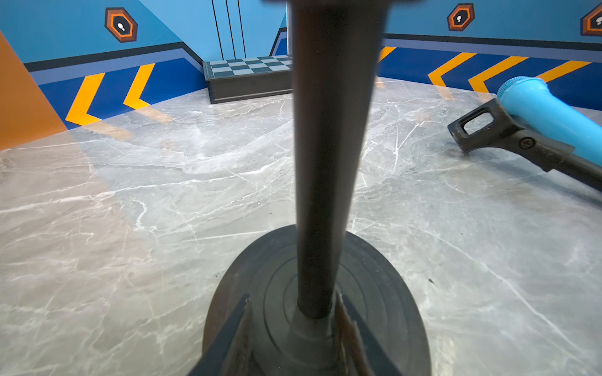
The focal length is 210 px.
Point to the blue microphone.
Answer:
[547,111]

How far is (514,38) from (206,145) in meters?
0.599

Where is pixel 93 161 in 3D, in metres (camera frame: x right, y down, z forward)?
(-0.232, -0.024, 0.243)

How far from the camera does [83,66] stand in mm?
324

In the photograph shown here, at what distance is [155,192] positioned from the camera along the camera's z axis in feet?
0.663

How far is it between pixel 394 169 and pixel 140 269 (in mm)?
237

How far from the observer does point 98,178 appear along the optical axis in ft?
0.717

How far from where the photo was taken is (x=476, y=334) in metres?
0.113

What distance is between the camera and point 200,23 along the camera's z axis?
1.449 feet

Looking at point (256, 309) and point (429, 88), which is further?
point (429, 88)

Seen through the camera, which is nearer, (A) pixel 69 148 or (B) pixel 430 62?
(A) pixel 69 148

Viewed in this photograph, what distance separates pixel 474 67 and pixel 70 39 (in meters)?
0.737

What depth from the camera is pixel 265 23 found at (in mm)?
573

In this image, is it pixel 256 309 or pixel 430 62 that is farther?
pixel 430 62

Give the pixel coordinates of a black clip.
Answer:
[482, 127]

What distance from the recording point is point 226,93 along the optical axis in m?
0.381

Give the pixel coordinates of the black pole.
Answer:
[325, 163]

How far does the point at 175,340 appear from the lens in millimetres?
113

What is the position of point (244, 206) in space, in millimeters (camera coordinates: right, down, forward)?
(-45, 18, 186)

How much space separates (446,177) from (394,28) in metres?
0.470
